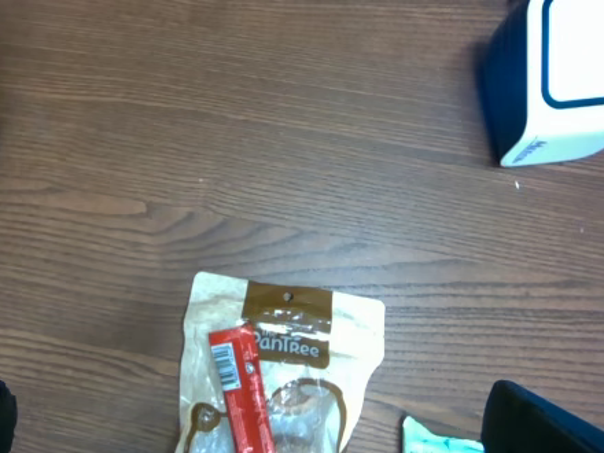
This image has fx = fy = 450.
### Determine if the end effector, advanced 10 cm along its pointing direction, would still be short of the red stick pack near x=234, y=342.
yes

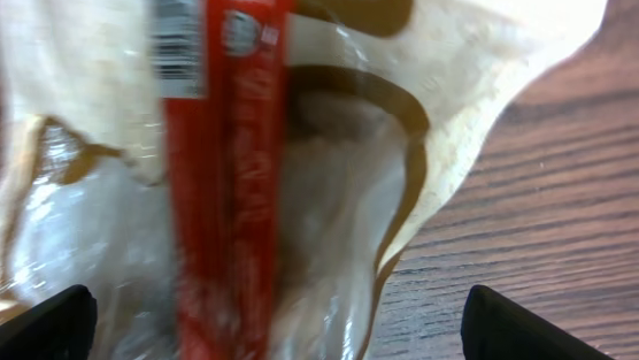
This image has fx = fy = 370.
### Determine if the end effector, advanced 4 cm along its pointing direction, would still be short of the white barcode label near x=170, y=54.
no

